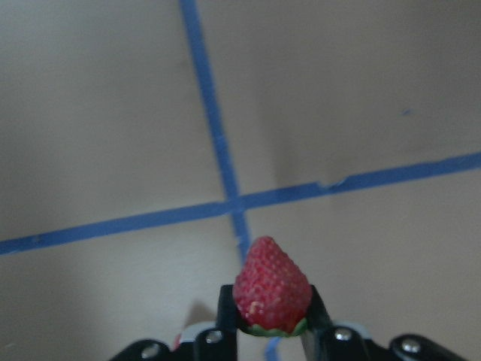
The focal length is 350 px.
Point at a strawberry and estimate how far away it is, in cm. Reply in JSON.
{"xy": [273, 292], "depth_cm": 12.0}
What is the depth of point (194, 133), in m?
0.214
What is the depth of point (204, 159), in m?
0.216
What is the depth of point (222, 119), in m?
0.211
